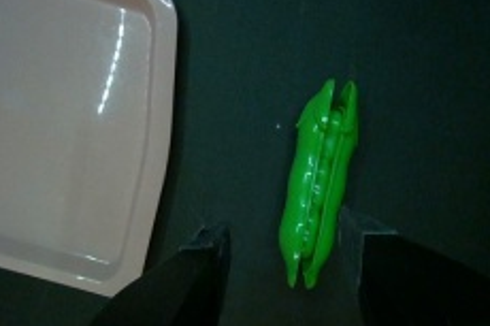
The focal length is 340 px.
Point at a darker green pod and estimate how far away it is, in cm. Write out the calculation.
Location: (316, 186)
Opposite edges: (290, 179), (344, 188)
Size in the image = √((344 − 290)² + (188 − 179)²) = 55 px
True size ≈ 3.0 cm
Distance = focal length × true size ÷ size in the image = 340 × 3.0 ÷ 55 = 18.5 cm
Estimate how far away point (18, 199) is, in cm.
21.2
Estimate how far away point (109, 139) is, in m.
0.21
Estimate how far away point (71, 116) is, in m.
0.21
